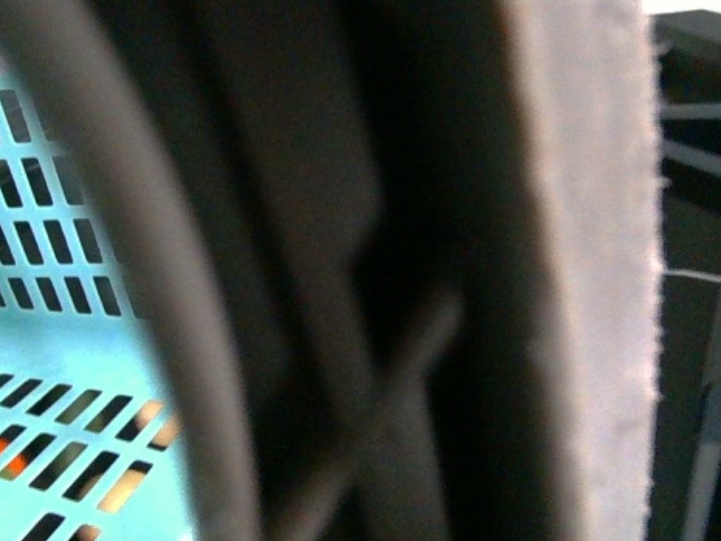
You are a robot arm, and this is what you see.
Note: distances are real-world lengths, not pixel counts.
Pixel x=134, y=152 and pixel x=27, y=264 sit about 0.236 meters from each other.
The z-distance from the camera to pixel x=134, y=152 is 0.063 meters.
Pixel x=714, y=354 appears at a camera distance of 0.264 meters.
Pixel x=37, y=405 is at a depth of 0.249 meters.
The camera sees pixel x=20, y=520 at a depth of 0.197 meters.
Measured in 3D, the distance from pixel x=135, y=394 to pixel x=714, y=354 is 0.242 meters.
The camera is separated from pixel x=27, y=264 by 0.266 meters.
